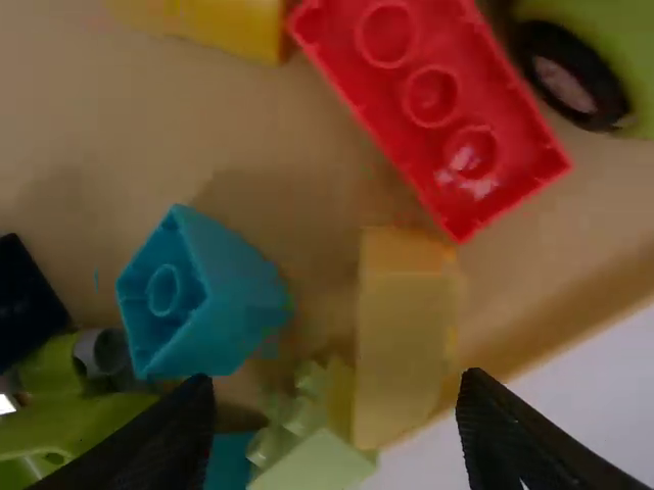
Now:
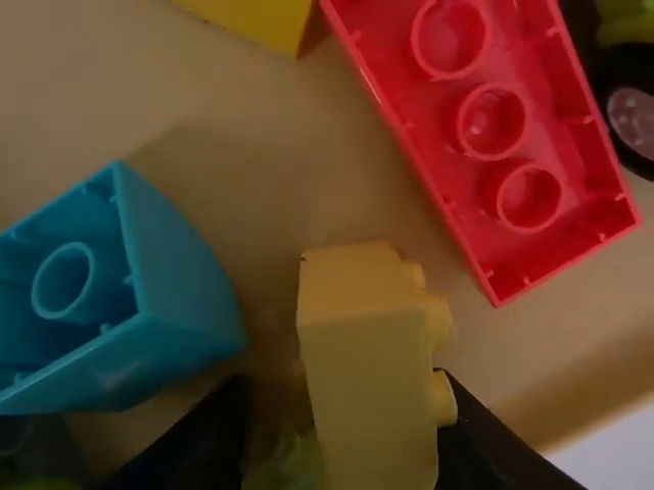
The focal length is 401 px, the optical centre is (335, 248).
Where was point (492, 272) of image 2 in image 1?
[453, 218]
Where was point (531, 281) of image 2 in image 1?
[482, 221]
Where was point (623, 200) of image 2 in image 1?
[553, 149]
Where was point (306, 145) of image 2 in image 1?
[295, 131]
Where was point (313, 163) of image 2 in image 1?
[302, 145]
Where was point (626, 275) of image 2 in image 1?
[583, 214]
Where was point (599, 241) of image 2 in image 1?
[539, 184]
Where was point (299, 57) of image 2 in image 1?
[283, 64]
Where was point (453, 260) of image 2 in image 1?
[425, 213]
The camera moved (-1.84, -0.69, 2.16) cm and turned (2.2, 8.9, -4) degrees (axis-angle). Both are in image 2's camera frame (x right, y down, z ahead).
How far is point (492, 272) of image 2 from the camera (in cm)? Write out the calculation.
Match in image 1: (453, 218)
Lens distortion: small
With the camera's turn undone = (453, 218) rotated by (-2.2, -8.9, 4) degrees = (389, 240)
Disparity in x = 389 - 492 = -103 px
Pixels from centre = 389 - 335 = 54 px
Depth = (focal length × move right - pixels from centre × move ahead) / disparity = (401 × (-1.84) - 54 × 2.16) / (-103) = (-737.84 - 116.64) / (-103) = -854.48 / (-103) = 8.3 cm
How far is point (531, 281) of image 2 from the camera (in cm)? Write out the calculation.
Match in image 1: (482, 221)
Lens distortion: small
With the camera's turn undone = (482, 221) rotated by (-2.2, -8.9, 4) degrees = (415, 245)
Disparity in x = 415 - 531 = -116 px
Pixels from centre = 415 - 335 = 80 px
Depth = (focal length × move right - pixels from centre × move ahead) / disparity = (401 × (-1.84) - 80 × 2.16) / (-116) = (-737.84 - 172.8) / (-116) = -910.64 / (-116) = 7.9 cm
